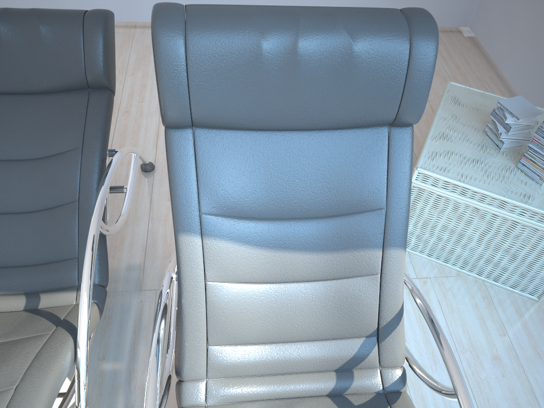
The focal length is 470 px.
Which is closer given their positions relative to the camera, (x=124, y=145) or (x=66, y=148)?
(x=66, y=148)

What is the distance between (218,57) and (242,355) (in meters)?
0.86

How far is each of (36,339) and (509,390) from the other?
1.72m

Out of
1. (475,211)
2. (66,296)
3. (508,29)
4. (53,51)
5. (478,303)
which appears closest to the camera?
(66,296)

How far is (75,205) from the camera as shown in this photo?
1687 millimetres

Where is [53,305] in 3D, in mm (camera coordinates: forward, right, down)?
(1598, -742, 343)

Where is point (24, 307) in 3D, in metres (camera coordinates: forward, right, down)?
(1.60, -0.84, 0.35)

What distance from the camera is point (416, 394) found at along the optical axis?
1.83 metres

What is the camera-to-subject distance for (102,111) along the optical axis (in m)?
1.76

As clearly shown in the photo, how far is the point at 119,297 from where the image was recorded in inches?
79.7

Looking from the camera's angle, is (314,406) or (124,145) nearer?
(314,406)

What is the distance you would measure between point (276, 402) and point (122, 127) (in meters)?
1.93

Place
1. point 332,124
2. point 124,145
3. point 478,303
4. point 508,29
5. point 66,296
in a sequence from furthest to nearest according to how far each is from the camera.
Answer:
point 508,29 > point 124,145 > point 478,303 > point 66,296 > point 332,124

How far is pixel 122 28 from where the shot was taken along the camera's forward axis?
3.52 meters

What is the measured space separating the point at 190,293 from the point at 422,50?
0.90 m

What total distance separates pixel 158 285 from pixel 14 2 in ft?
8.38

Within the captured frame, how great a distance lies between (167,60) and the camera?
115cm

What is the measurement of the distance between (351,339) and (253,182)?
0.58 m

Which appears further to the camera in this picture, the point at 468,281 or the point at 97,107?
the point at 468,281

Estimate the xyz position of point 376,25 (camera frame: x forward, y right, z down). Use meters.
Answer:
(1.20, 0.27, -0.45)

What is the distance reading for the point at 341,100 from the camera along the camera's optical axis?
1.27m

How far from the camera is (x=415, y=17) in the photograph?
1.23m

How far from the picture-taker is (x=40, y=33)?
1.70 meters
